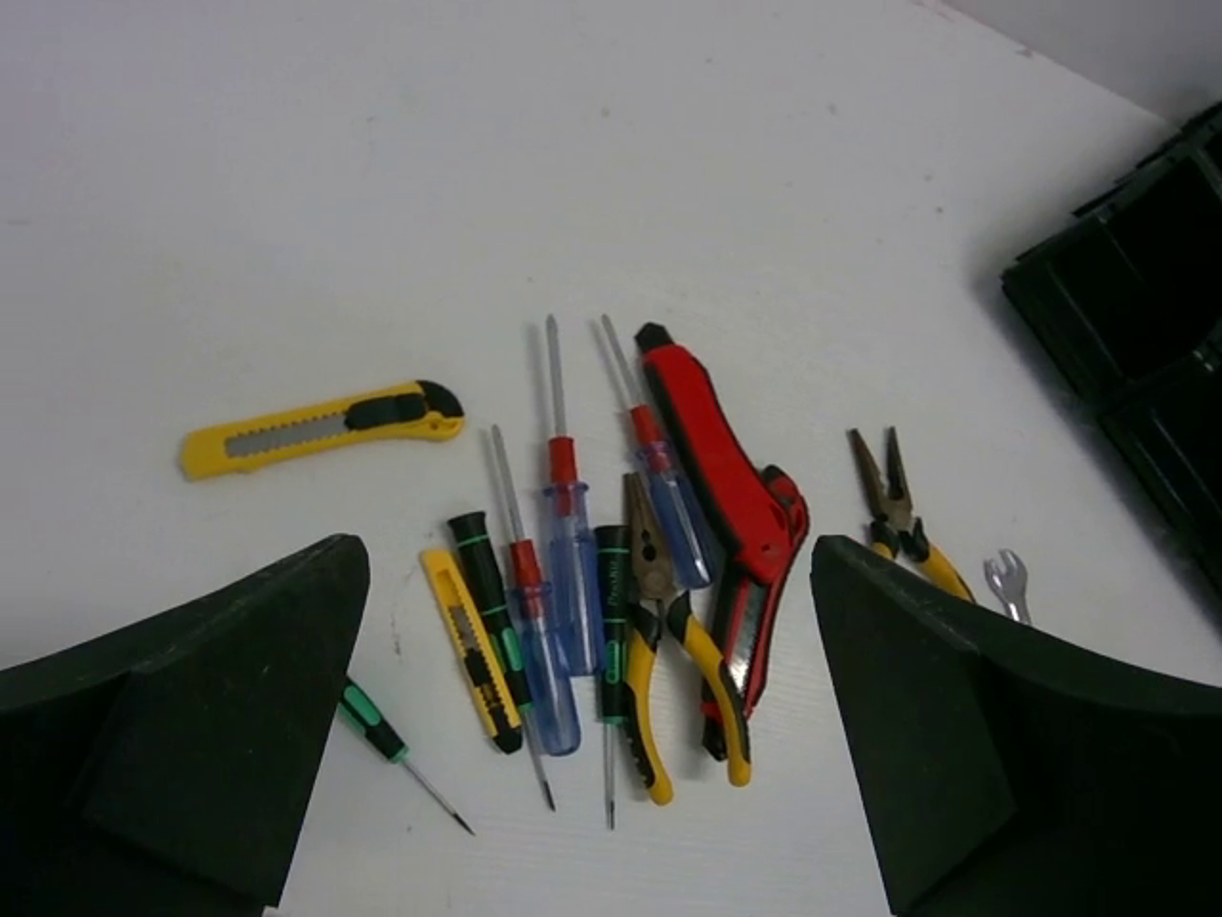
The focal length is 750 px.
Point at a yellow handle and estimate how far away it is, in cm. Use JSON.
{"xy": [205, 457], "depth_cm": 32.5}
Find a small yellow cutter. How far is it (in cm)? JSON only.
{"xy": [485, 679], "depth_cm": 34.5}
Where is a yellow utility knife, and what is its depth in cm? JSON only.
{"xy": [422, 409], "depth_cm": 35.9}
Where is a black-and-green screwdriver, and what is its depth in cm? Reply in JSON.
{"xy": [358, 707], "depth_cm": 32.0}
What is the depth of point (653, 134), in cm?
46.8
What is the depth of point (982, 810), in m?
0.081
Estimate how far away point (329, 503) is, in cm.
34.6
